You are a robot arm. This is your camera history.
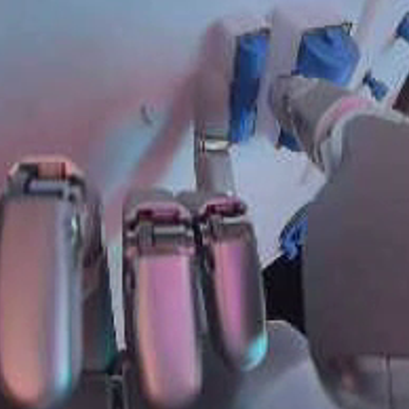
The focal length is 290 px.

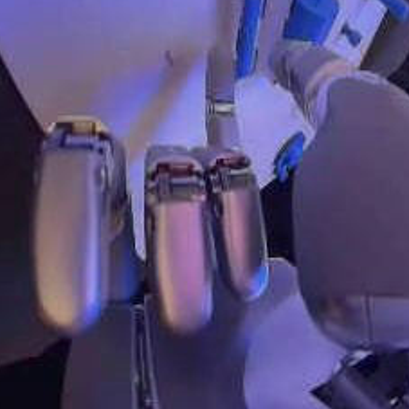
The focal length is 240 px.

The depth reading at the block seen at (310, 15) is 0.113 m.
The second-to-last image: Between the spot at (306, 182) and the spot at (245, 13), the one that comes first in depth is the spot at (245, 13).
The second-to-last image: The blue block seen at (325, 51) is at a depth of 0.118 m.
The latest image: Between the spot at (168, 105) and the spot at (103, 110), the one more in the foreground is the spot at (103, 110).
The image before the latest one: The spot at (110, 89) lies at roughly 0.113 m from the camera.
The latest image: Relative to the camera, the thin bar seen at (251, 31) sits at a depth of 0.125 m.
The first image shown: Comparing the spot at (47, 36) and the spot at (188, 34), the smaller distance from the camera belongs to the spot at (47, 36).
